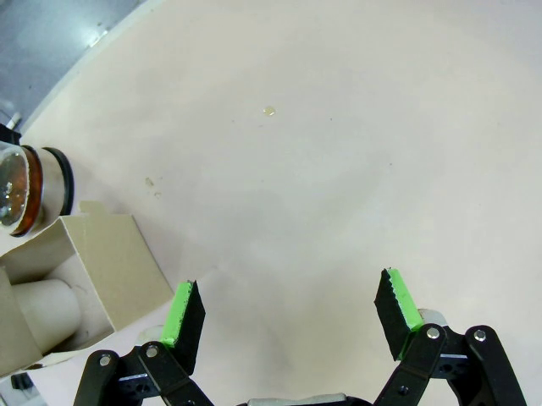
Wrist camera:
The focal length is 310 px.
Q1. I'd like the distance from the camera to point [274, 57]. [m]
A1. 0.245 meters

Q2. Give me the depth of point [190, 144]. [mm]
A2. 250 millimeters

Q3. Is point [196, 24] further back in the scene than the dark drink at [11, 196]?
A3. yes

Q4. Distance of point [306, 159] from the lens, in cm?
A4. 23.7 centimeters

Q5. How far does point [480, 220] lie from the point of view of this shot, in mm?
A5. 214 millimeters

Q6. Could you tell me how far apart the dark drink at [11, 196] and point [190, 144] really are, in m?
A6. 0.173 meters

